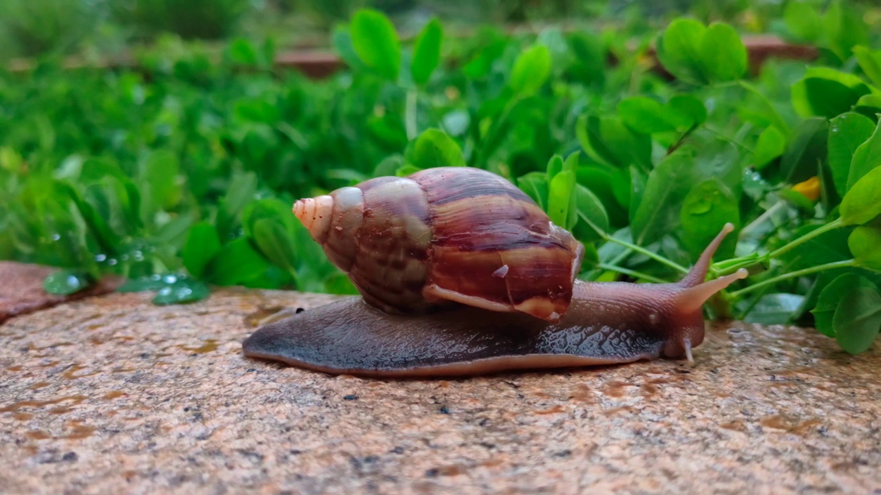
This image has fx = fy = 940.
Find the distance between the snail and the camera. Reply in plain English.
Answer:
Maybe 21.0 centimeters.
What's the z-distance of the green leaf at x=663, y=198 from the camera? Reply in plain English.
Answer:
23.6 centimeters or so.
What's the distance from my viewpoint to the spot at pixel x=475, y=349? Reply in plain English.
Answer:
I'd estimate 21.1 centimeters.
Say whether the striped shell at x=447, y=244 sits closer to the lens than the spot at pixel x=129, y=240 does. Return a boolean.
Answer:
True
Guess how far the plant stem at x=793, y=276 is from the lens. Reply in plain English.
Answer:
I'd say 21.8 centimeters.
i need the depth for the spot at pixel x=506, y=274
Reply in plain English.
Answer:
About 20.8 centimeters from the camera.
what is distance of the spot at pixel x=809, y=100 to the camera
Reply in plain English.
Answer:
Looks like 25.0 centimeters.
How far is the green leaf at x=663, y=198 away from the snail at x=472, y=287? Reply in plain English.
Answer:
Roughly 5.9 centimeters.
